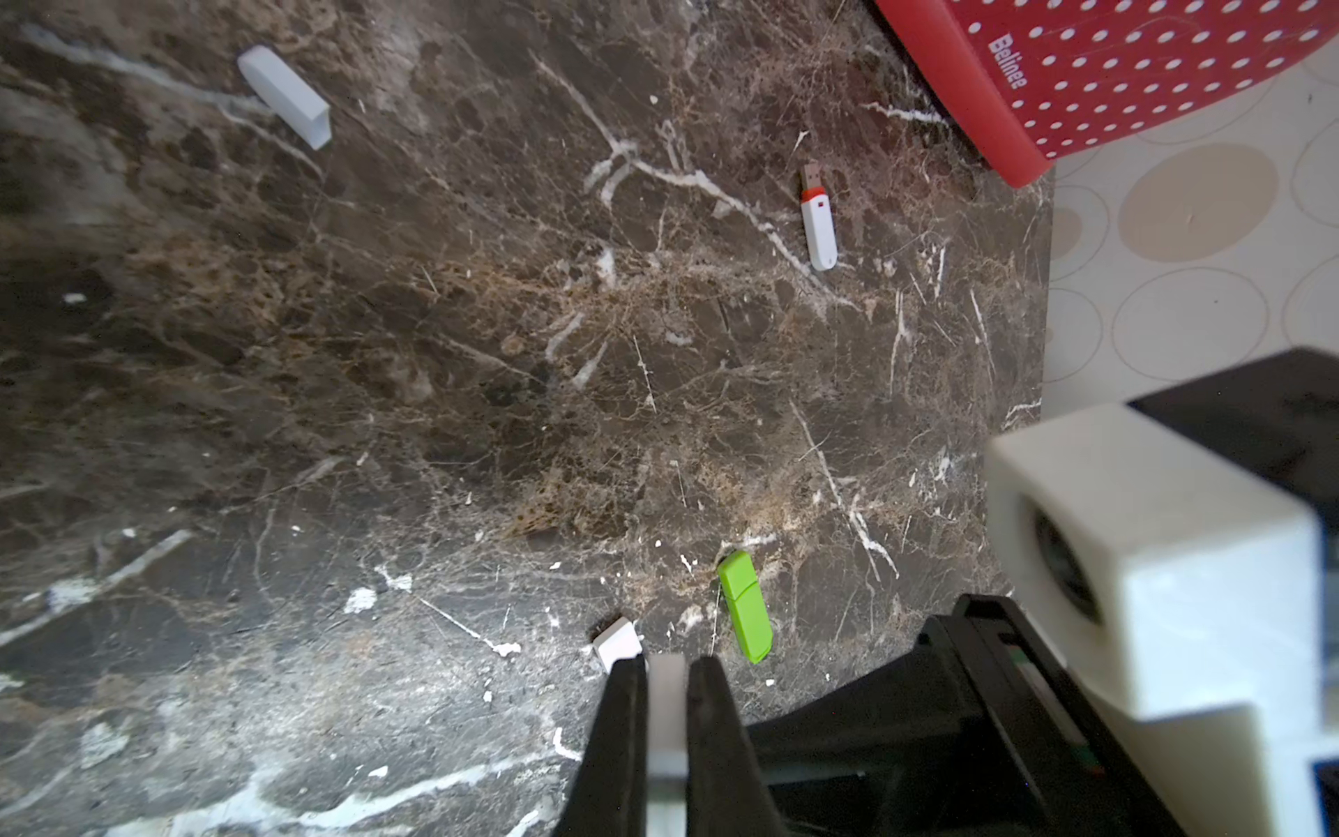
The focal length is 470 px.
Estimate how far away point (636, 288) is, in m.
0.21
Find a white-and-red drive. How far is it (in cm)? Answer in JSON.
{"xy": [817, 217], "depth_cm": 26.9}
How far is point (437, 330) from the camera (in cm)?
16.6
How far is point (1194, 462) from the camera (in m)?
0.06
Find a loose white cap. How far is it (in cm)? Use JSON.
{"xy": [287, 95], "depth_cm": 12.7}
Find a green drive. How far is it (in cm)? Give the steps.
Position in the image: (744, 608)
Opposite edges: (729, 549), (761, 661)
Apparent size = √((761 - 729)² + (661 - 549)²) = 116 px
True size ≈ 6.3 cm
Distance = focal length · true size / apparent size = 470 · 6.3 / 116 = 25.5 cm
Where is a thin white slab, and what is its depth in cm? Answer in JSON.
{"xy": [667, 713], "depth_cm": 8.2}
